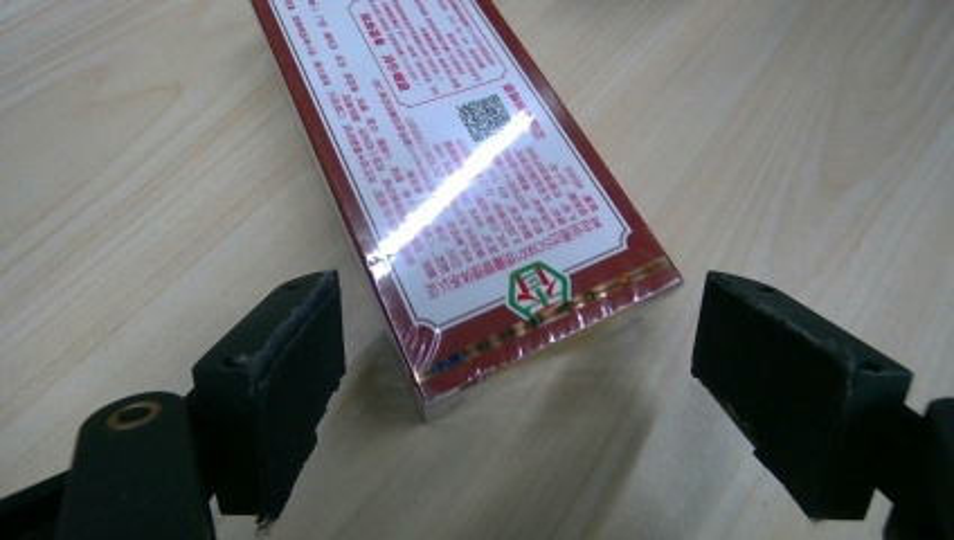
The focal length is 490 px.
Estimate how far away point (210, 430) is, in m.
0.06
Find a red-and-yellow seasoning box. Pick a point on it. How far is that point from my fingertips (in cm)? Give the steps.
Where the fingertips would meet: at (518, 302), depth ≈ 11.4 cm
Red-and-yellow seasoning box: at (507, 246), depth ≈ 10.2 cm
Forward = object depth - fingertip depth = 10.2 - 11.4 = -1.2 cm
Right of the fingertips ≈ -0.3 cm
Down from the fingertips ≈ -1.2 cm
Total distance = √(forward² + right² + down²) = √((-1.2)² + (-0.3)² + (-1.2)²) = 1.7 cm
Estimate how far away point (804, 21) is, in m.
0.17
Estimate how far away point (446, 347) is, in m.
0.09
